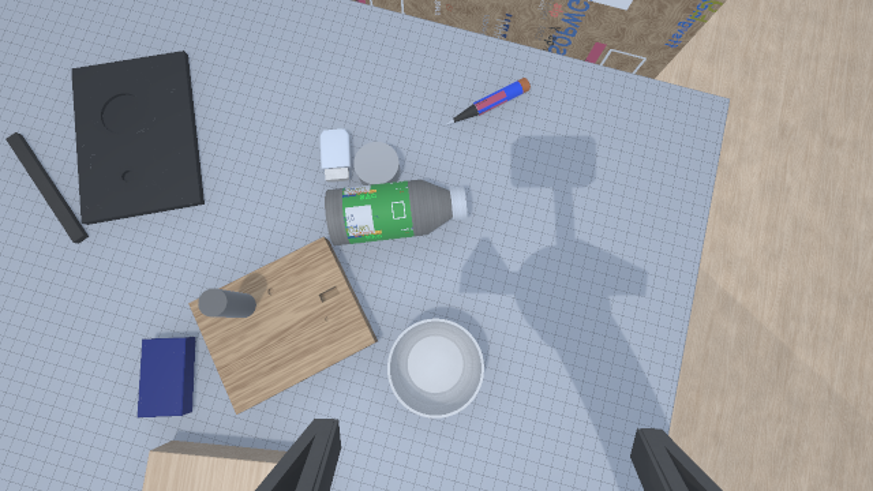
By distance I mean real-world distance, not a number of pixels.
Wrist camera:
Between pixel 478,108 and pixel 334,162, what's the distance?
14.9cm

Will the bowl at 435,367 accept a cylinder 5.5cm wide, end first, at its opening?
yes

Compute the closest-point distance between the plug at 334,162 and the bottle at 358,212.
1.8cm

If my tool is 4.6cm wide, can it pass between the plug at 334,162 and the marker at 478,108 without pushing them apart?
yes

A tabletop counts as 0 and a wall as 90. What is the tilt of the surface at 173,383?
0 deg

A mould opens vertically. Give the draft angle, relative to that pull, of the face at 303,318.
90 deg

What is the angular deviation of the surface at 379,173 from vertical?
90 deg

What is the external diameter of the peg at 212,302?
2.2cm

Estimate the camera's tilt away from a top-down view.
10 deg

